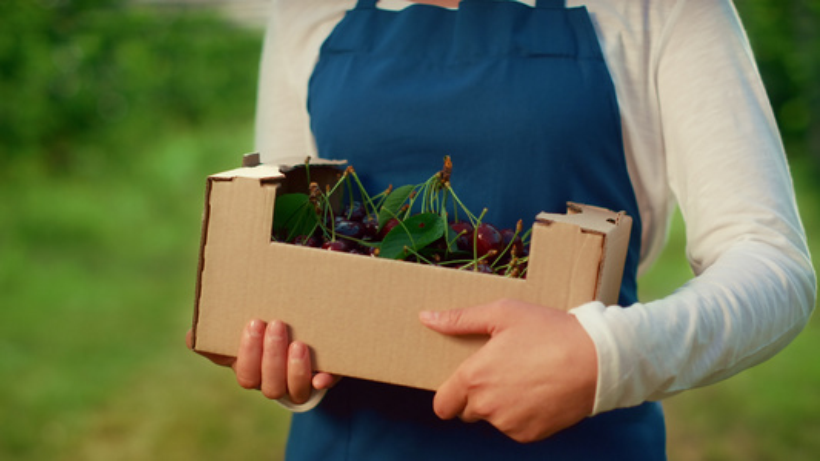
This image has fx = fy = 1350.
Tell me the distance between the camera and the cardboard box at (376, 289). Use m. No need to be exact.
1.2

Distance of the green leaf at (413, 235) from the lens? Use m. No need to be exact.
1.3

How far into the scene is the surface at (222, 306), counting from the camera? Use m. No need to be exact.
1.3

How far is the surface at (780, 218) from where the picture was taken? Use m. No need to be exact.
1.3

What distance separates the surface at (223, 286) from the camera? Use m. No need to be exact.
1.3

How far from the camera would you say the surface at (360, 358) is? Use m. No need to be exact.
1.3

